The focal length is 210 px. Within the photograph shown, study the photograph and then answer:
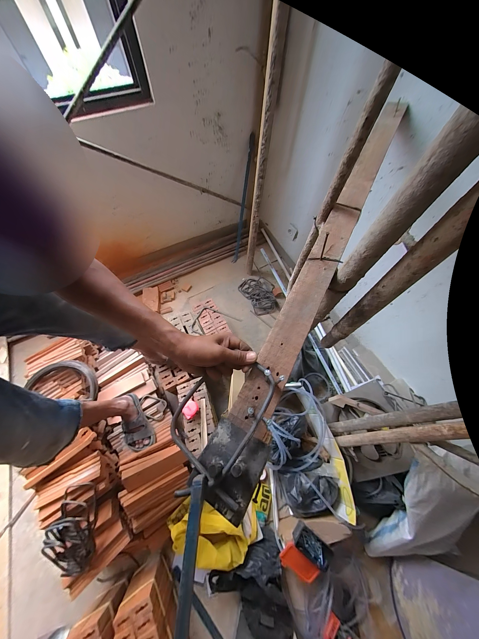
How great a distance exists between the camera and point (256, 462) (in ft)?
0.886

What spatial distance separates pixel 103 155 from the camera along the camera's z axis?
90.8cm

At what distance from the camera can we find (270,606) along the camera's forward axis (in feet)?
2.682

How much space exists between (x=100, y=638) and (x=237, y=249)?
1.882 metres

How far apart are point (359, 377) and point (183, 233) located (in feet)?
4.823

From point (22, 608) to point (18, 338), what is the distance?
119.2 cm

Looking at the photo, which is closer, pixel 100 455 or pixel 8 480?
pixel 100 455

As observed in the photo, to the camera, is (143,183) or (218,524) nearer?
(218,524)

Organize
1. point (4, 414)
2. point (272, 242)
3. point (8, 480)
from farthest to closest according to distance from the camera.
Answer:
point (272, 242)
point (8, 480)
point (4, 414)

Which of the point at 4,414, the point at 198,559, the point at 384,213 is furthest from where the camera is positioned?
the point at 198,559

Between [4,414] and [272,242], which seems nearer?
[4,414]

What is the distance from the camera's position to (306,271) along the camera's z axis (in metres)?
0.401

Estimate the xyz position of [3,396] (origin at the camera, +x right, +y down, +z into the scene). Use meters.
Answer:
(-0.536, 0.176, 0.476)

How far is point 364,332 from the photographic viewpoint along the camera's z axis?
1.181 meters

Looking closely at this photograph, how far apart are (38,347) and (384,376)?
2.030 meters

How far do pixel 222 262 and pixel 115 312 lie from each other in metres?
1.335

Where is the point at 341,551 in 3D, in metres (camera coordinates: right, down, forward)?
(0.446, 1.012, 0.913)

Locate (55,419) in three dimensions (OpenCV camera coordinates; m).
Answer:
(-0.495, 0.267, 0.562)

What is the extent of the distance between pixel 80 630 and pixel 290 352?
3.826 feet

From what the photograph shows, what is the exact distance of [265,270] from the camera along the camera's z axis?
5.146 ft

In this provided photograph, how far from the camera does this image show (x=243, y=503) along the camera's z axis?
251mm

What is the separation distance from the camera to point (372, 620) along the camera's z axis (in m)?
0.828

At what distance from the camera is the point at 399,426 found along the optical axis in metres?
0.696
